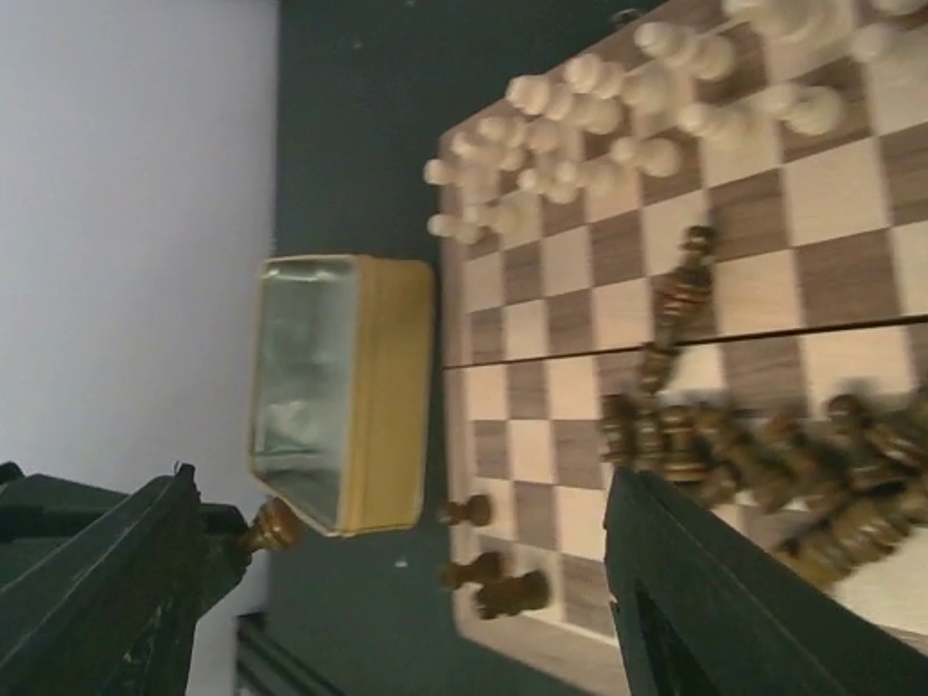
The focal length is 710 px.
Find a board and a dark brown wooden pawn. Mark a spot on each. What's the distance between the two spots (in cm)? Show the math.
Board: pixel (840, 225), depth ≈ 22.6 cm
Dark brown wooden pawn: pixel (485, 569), depth ≈ 34.9 cm
Offset across the image ≈ 19.1 cm
Depth offset = 34.9 - 22.6 = 12.3 cm
Straight-line distance = √(offset across the image² + depth offset²) = √(19.1² + 12.3²) = 22.7 cm
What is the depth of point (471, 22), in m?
0.460
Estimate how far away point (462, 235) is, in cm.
38.8
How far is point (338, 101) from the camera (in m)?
0.628
